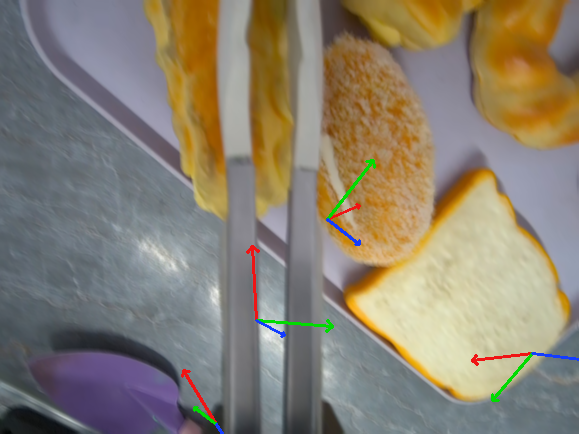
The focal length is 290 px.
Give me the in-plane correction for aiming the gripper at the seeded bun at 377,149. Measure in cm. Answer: Right 5.0 centimeters, up 6.9 centimeters.
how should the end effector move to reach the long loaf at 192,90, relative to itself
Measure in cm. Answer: Left 2.8 centimeters, up 9.0 centimeters, forward 7.0 centimeters.
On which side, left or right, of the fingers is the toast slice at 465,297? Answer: Right.
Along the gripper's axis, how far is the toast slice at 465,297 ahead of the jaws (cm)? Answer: 9.6 centimeters.
